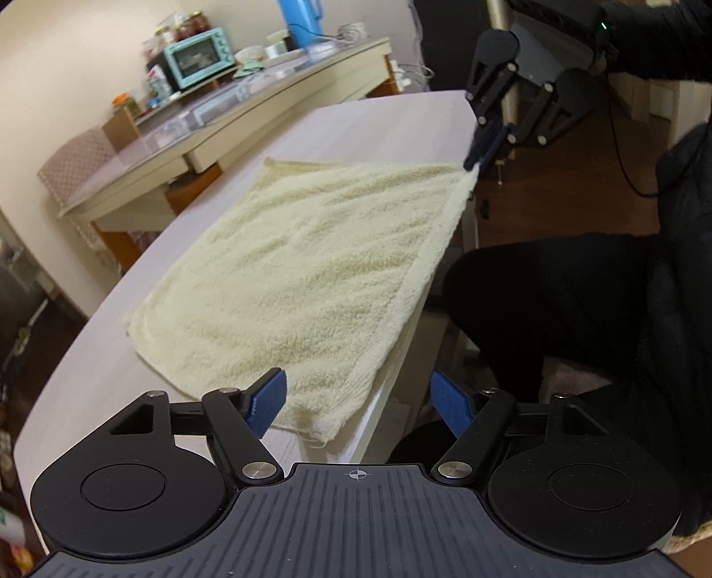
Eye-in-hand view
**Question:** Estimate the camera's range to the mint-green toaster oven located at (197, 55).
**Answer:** About 141.8 centimeters from the camera.

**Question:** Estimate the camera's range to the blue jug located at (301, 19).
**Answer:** About 90.9 centimeters from the camera.

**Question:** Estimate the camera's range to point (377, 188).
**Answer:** About 31.1 centimeters from the camera.

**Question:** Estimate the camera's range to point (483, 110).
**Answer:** About 25.2 centimeters from the camera.

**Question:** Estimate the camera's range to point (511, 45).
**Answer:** About 21.0 centimeters from the camera.

